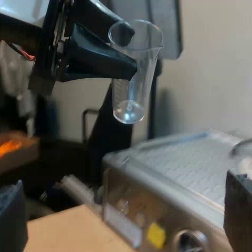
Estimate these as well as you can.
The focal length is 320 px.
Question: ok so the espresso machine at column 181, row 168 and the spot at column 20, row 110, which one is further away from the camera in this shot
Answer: The spot at column 20, row 110

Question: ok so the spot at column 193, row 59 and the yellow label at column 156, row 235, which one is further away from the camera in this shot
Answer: The spot at column 193, row 59

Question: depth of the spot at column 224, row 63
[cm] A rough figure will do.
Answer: 138 centimeters

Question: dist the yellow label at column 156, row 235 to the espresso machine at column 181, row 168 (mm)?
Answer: 87 millimeters

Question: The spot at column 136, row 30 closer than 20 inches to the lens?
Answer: Yep

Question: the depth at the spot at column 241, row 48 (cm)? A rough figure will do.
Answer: 131 centimeters

